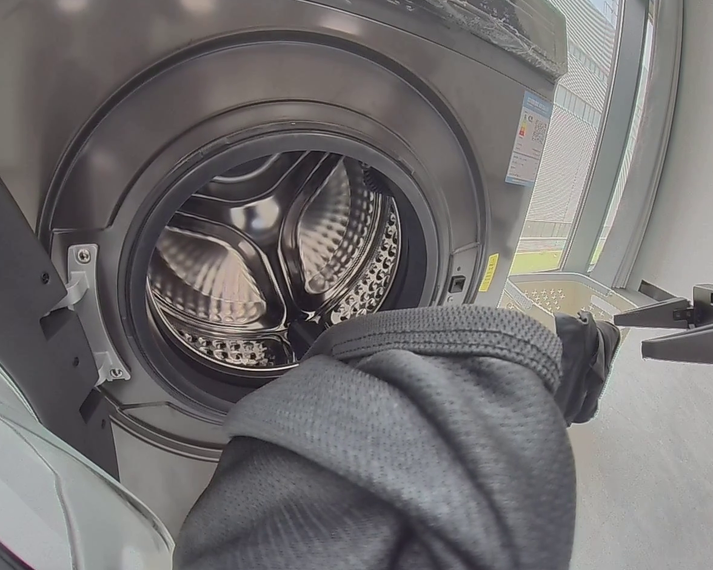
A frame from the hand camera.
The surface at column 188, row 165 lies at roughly 20 centimetres from the camera.
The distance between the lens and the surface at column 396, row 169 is 27 centimetres.
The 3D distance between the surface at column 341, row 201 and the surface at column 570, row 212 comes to 164 centimetres.
